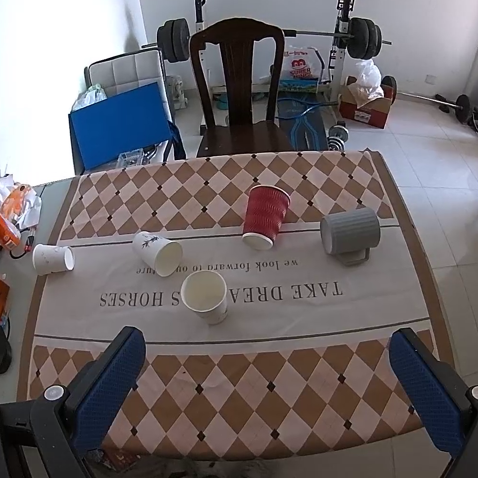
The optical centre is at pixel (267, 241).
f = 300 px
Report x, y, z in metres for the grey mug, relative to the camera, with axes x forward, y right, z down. 0.554, 0.161, -0.022
